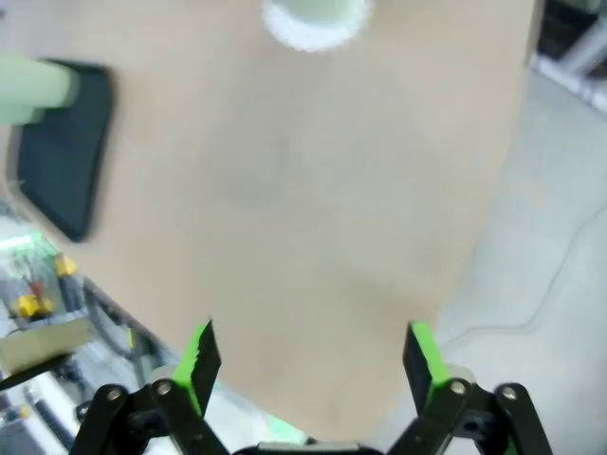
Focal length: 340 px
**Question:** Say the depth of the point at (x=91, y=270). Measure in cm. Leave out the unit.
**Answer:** 44.0

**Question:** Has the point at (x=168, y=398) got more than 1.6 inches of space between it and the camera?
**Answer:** yes

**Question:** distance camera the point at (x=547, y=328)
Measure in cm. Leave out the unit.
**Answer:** 96.4

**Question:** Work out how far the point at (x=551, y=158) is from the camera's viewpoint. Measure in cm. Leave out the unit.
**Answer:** 91.2

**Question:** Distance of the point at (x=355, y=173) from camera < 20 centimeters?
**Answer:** no

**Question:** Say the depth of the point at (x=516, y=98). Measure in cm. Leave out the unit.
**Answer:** 23.3

